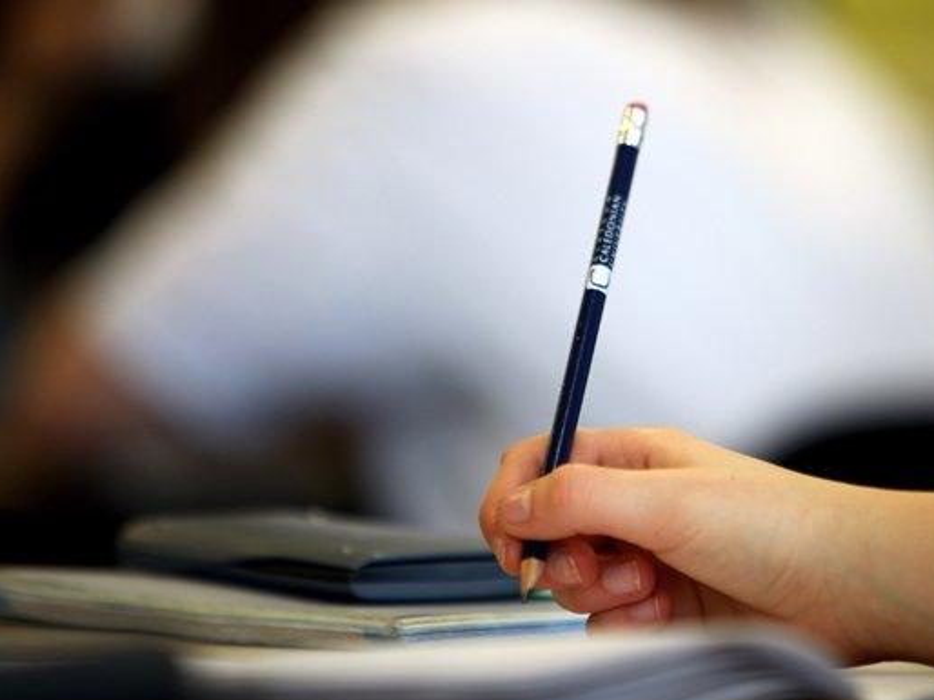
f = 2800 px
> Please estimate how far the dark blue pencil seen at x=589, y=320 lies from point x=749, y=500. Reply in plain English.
The vector from the dark blue pencil seen at x=589, y=320 to point x=749, y=500 has a length of 9.0 centimetres.
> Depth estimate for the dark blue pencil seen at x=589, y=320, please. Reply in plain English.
The dark blue pencil seen at x=589, y=320 sits 97.2 centimetres from the camera.
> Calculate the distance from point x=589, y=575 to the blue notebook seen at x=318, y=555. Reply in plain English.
Between point x=589, y=575 and the blue notebook seen at x=318, y=555, the distance is 14.4 centimetres.
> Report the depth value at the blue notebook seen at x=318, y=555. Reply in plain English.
The distance between the lens and the blue notebook seen at x=318, y=555 is 106.3 centimetres.
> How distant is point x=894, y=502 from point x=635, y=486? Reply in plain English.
The direct distance between point x=635, y=486 and point x=894, y=502 works out to 8.8 centimetres.
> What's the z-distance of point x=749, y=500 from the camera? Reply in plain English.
The distance between the lens and point x=749, y=500 is 93.0 centimetres.
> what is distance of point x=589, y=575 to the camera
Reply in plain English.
In camera coordinates, point x=589, y=575 has a depth of 96.0 centimetres.
